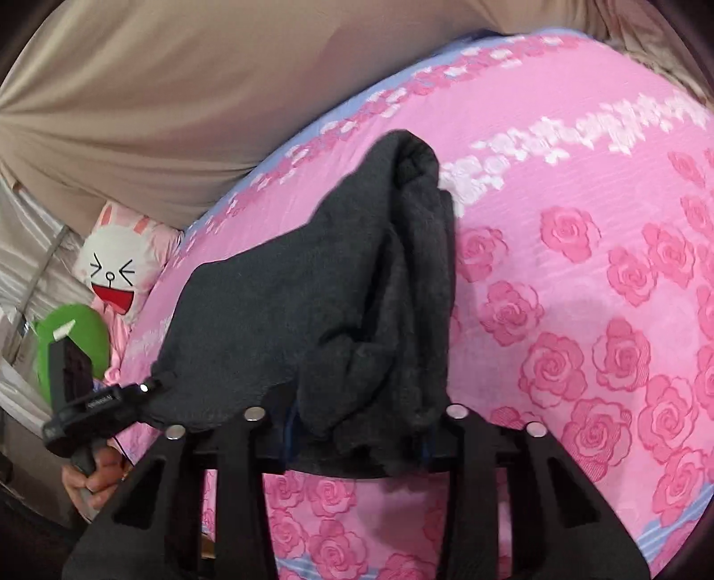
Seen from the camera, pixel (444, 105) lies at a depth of 25.0 cm.
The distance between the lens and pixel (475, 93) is 23.1 cm.
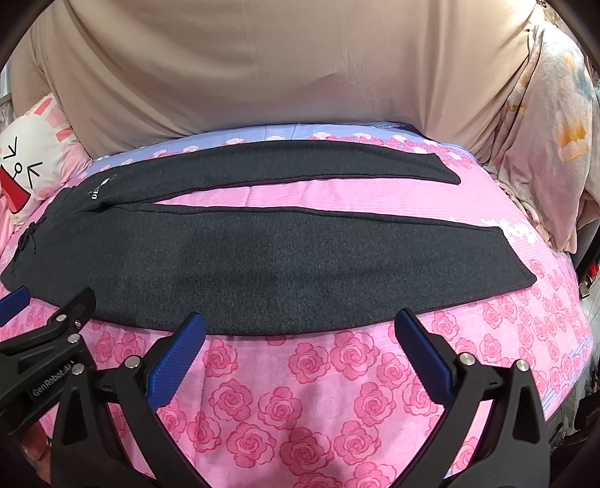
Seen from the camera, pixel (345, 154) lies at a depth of 38.3 cm.
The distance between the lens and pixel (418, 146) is 45.4 cm.
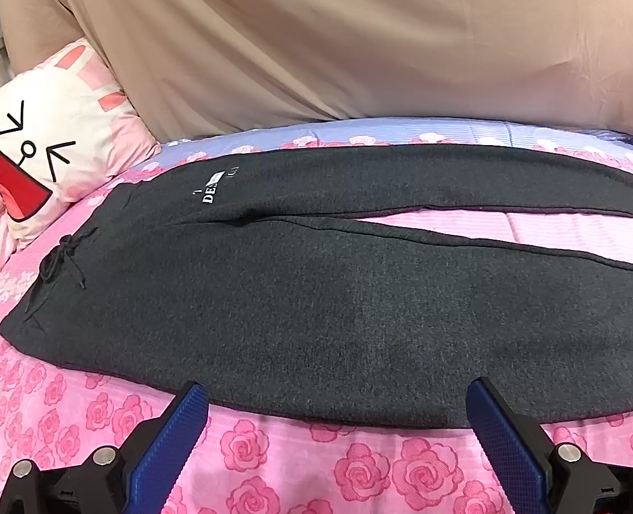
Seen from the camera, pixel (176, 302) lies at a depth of 25.9 cm.
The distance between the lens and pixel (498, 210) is 30.3 cm.
